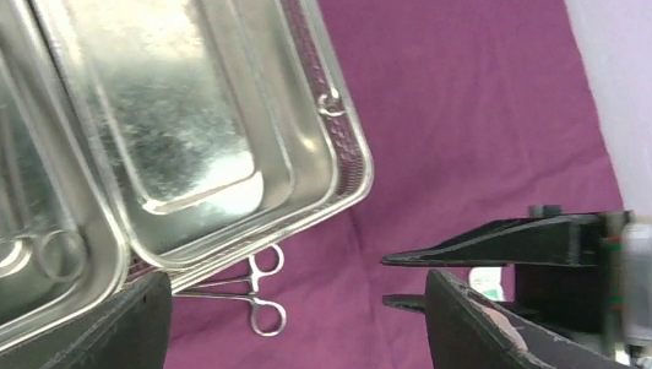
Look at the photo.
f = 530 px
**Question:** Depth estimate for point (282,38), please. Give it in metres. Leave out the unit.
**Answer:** 0.369

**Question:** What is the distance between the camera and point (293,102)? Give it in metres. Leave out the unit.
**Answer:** 0.383

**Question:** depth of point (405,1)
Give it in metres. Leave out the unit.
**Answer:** 0.538

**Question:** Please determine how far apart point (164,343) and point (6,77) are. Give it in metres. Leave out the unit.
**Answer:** 0.218

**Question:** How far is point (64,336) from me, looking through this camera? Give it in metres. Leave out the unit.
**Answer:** 0.093

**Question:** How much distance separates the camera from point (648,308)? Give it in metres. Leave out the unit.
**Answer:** 0.177

